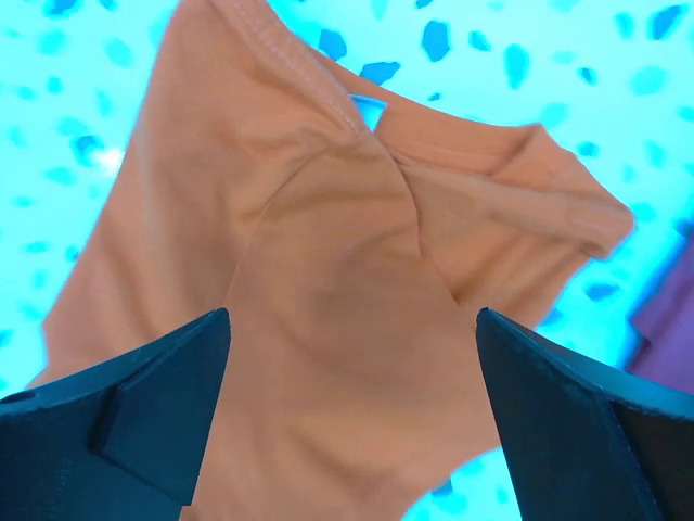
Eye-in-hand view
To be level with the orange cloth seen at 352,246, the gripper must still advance 6.4 centimetres.
